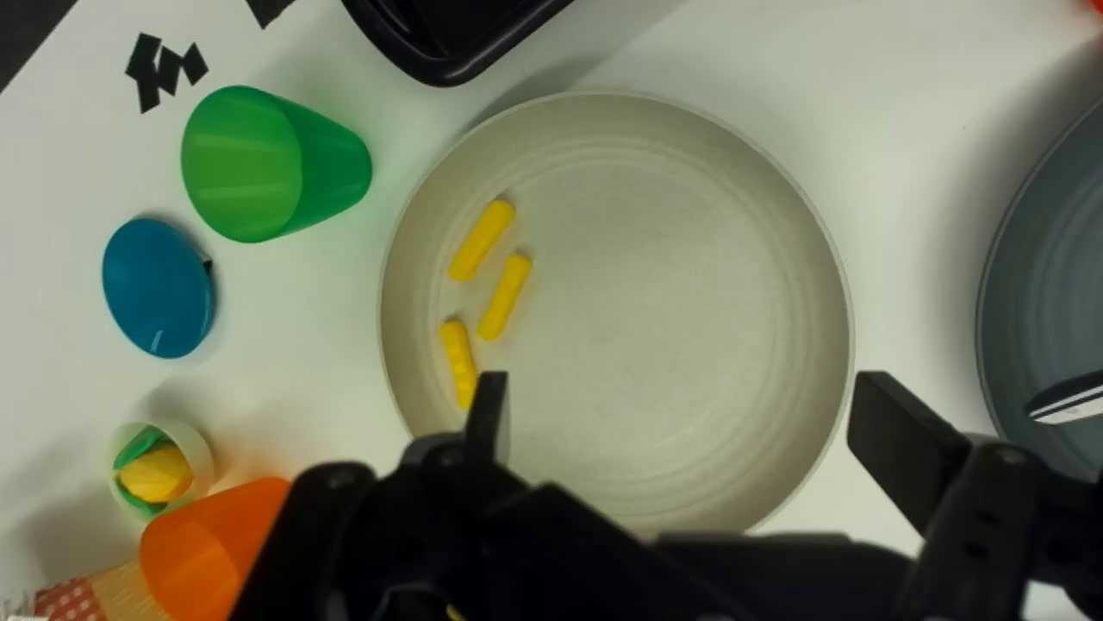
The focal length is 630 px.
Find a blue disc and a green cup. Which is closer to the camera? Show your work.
Blue disc: pixel (158, 290), depth ≈ 44.0 cm
Green cup: pixel (333, 173), depth ≈ 33.5 cm
Depths: 33.5 < 44.0
Answer: green cup
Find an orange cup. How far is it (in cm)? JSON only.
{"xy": [202, 552], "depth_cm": 38.6}
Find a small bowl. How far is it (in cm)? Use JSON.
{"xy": [202, 458], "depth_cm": 43.7}
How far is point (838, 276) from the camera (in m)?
0.284
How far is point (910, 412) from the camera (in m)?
0.133
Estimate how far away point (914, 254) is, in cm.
30.3
